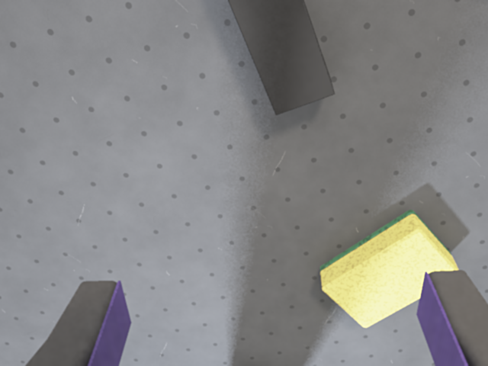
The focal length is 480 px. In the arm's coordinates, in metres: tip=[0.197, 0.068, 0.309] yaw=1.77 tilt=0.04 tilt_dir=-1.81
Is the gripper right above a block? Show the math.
Block: pixel (284, 51)
Going straight down, the gripper lands at: (275, 42)
Error right in the image ≈ 0.005 m
Error up in the image ≈ -0.006 m
Image right, in the arm's axes = (cos(yaw), sin(yaw)) = (cos(1.77), sin(1.77)) = (-0.198, 0.980)
Image up, in the arm's axes = (-sin(yaw), cos(yaw)) = (-0.980, -0.198)
Move = error right × image right + error up × image up = 0.005 × (-0.198, 0.980) + (-0.006) × (-0.980, -0.198) = (0.005, 0.006) m
New position = tip + move = (0.197, 0.068) + (0.005, 0.006) = (0.202, 0.074) m
Length of the move = √(0.005² + 0.006²) = 0.008 m
Lined up (within 0.02 m)? 0.008 < 0.02, so yes
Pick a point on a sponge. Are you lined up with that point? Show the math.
Sponge: pixel (385, 269)
Going straight down, the gripper lands at: (275, 42)
Error right in the image ≈ 0.091 m
Error up in the image ≈ -0.200 m
Image right, in the arm's axes = (cos(yaw), sin(yaw)) = (cos(1.77), sin(1.77)) = (-0.198, 0.980)
Image up, in the arm's axes = (-sin(yaw), cos(yaw)) = (-0.980, -0.198)
Move = error right × image right + error up × image up = 0.091 × (-0.198, 0.980) + (-0.200) × (-0.980, -0.198) = (0.178, 0.129) m
New position = tip + move = (0.197, 0.068) + (0.178, 0.129) = (0.375, 0.197) m
Length of the move = √(0.178² + 0.129²) = 0.220 m
Lined up (within 0.02 m)? 0.220 ≥ 0.02, so no
